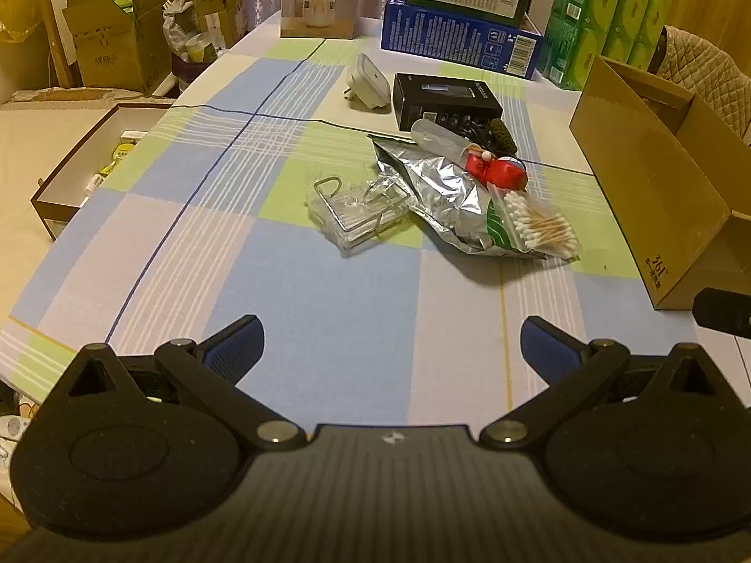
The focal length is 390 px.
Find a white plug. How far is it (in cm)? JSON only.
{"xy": [369, 82], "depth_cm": 45.7}
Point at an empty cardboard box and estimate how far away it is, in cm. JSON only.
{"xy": [681, 185], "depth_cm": 29.0}
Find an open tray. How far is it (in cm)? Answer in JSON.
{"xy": [89, 159], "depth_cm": 64.4}
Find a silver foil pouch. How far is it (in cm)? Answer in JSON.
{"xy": [440, 193], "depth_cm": 34.2}
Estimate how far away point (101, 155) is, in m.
0.69
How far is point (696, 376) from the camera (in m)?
0.07
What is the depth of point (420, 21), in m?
0.60
